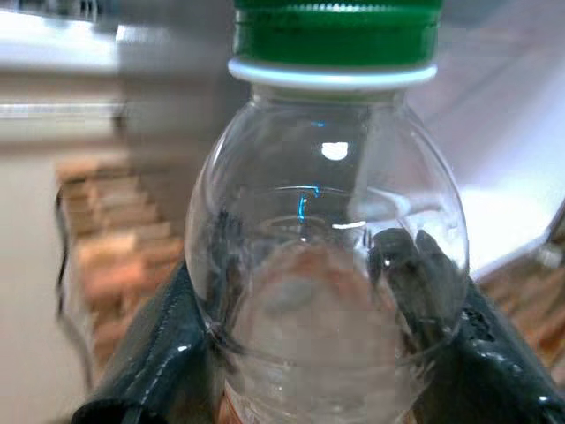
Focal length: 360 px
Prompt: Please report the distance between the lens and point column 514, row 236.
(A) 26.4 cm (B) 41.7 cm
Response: B

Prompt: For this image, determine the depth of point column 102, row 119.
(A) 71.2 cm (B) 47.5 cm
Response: B

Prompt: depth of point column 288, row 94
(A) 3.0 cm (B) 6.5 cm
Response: B

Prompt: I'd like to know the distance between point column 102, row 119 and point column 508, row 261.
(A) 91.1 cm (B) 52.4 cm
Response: B

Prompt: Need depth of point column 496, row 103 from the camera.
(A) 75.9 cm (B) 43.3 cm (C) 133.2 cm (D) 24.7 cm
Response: B

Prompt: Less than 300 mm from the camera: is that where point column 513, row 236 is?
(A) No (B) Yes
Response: A

